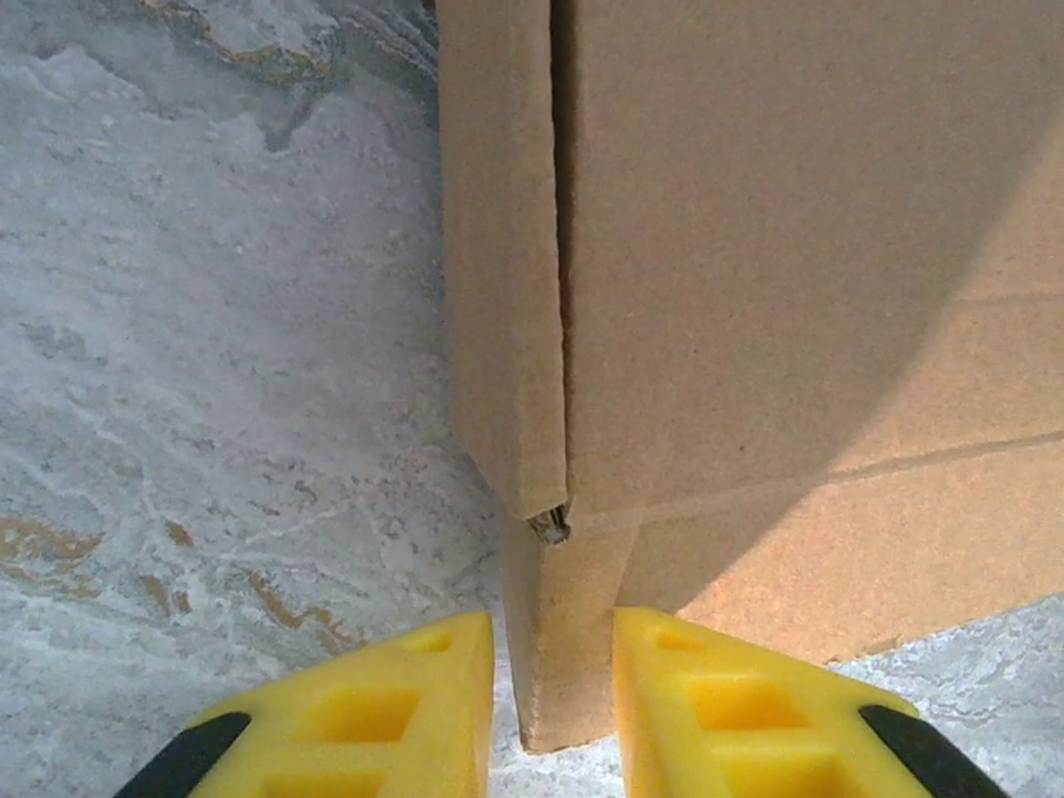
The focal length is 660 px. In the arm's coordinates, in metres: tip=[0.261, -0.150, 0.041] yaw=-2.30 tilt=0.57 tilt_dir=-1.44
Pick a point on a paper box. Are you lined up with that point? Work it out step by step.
Paper box: at (798, 250)
Spot straight below the gripper: (549, 645)
Error right in the image ≈ 0.031 m
Error up in the image ≈ 0.056 m
Image right, in the arm's axes = (cos(yaw), sin(yaw)) = (cos(-2.30), sin(-2.30)) = (-0.666, -0.746)
Image up, in the arm's axes = (-sin(yaw), cos(yaw)) = (0.746, -0.666)
Move = error right × image right + error up × image up = 0.031 × (-0.666, -0.746) + 0.056 × (0.746, -0.666) = (0.021, -0.060) m
Target = tip + move = (0.261, -0.150) + (0.021, -0.060) = (0.282, -0.210) m
Length of the move = √(0.021² + (-0.060)²) = 0.064 m
Lined up (within 0.02 m)? 0.064 ≥ 0.02, so no
